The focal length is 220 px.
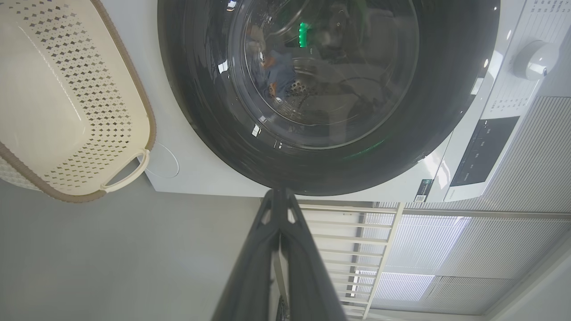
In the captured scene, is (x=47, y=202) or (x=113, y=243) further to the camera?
(x=113, y=243)

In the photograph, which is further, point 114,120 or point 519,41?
point 114,120

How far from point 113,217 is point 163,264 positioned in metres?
0.24

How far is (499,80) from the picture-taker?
32.2cm

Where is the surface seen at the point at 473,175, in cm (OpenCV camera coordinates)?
(38.0, 4.0, 42.9)

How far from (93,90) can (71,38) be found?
9.1 cm

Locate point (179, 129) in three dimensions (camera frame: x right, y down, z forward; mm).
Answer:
(-220, -56, 450)

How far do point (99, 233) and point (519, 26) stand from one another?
0.81m

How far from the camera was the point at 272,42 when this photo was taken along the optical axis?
1.209 feet

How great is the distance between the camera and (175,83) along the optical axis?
13.87 inches

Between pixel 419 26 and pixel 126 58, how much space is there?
1.543 ft

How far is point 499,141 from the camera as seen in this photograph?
15.12 inches

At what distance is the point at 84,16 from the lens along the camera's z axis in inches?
12.34

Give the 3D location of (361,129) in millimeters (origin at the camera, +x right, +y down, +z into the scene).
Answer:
(135, -47, 387)

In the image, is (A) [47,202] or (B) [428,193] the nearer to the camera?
(A) [47,202]

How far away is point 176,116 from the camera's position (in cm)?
43.5

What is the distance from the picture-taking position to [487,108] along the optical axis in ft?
1.14

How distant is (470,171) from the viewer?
0.42 m

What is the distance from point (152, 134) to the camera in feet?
1.40

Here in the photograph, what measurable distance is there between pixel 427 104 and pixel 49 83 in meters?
0.63

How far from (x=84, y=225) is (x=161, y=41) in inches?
15.06
